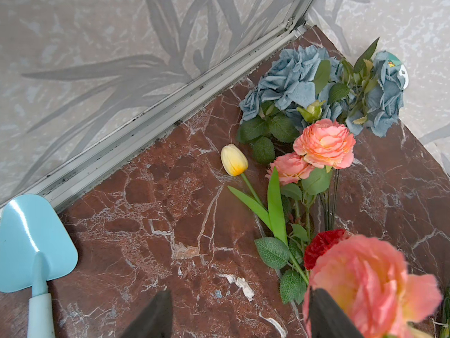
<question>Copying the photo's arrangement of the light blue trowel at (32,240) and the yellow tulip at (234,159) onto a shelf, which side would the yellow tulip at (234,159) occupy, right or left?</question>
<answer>Right</answer>
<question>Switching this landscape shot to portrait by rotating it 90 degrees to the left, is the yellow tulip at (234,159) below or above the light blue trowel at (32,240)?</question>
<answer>Above</answer>
